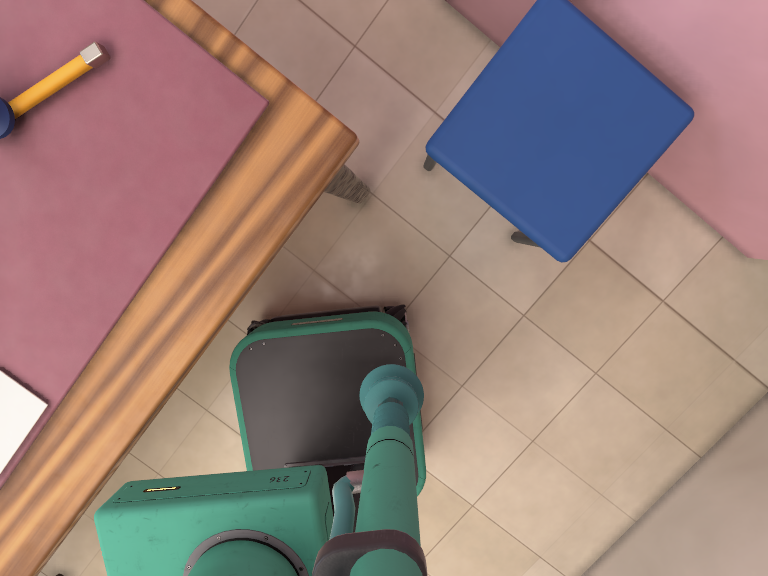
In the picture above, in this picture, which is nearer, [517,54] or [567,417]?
[517,54]

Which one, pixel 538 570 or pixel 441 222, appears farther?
pixel 538 570

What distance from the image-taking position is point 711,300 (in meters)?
1.34

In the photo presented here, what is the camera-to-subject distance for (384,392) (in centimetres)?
20.8

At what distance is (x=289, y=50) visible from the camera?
128.2 cm

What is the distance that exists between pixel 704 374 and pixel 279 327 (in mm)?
1311

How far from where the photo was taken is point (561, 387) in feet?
4.61

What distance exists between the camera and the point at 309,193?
613 millimetres

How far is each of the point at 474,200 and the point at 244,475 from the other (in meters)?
1.00

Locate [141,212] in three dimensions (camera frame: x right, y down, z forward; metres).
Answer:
(-0.342, -0.106, 0.619)

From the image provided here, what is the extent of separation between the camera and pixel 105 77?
0.59 meters

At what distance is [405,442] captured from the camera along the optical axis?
0.526 ft

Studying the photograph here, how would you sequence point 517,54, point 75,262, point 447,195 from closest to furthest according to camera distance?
1. point 75,262
2. point 517,54
3. point 447,195

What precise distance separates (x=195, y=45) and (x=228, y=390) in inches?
44.34

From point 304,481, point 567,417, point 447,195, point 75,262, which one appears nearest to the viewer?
point 304,481

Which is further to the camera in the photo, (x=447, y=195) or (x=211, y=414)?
(x=211, y=414)

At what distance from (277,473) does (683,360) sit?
1.32 m

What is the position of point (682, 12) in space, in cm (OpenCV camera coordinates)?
(49.5, -45.7, 72.8)

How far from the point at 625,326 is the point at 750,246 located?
1.289ft

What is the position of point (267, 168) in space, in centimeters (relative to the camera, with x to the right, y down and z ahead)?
(-16.2, -16.6, 61.0)

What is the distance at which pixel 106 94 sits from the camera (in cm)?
59.6

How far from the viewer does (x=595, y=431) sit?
142.2 centimetres

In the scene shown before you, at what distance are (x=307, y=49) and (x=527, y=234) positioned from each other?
2.853ft
